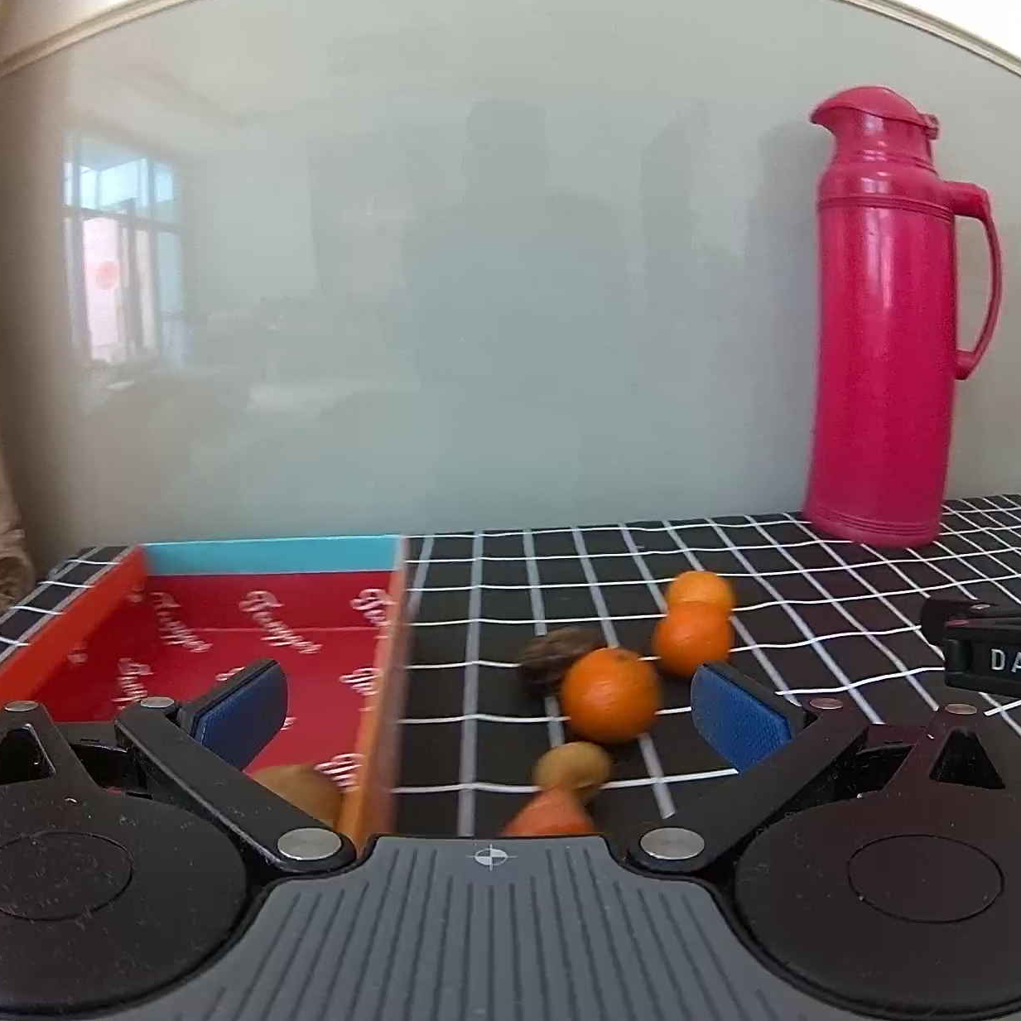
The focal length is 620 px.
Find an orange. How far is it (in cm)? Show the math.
Pixel: (610, 695)
Endpoints: (560, 696), (660, 696)
Size in pixels = 660 - 560 = 100 px
True size: about 4.3 cm
Distance = focal length * true size / size in pixels = 620 * 4.3 / 100 = 26.7 cm
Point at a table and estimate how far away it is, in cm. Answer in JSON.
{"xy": [865, 608], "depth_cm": 34.8}
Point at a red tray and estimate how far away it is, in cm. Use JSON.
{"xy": [261, 608], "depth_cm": 35.1}
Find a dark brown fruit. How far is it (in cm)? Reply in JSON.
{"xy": [559, 657], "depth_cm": 28.2}
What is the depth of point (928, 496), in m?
0.425
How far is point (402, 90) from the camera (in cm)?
43.4
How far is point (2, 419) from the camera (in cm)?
50.5
